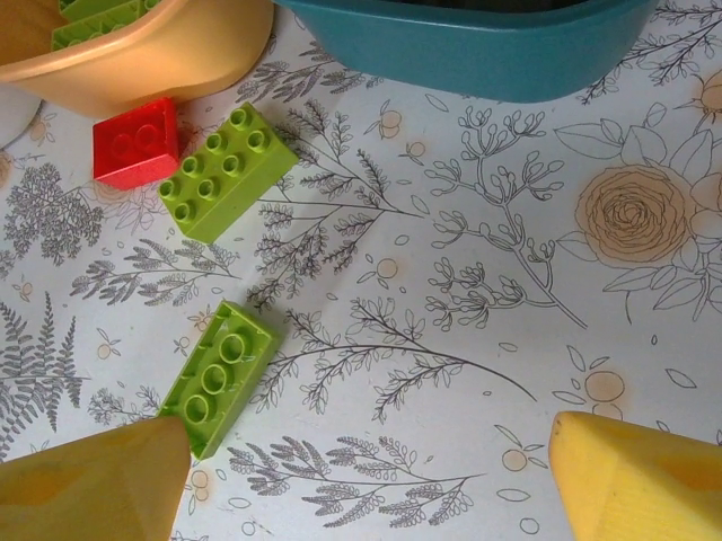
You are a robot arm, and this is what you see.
(1) How long is the lime-green lego located at (x=244, y=158) in reality?
Solution: 62 mm.
(2) Not the length, the width: how wide is the lime-green lego located at (x=244, y=158)?
Solution: 35 mm.
(3) what depth is the narrow lime-green plastic brick located at (x=209, y=395) at
Solution: 197 mm.
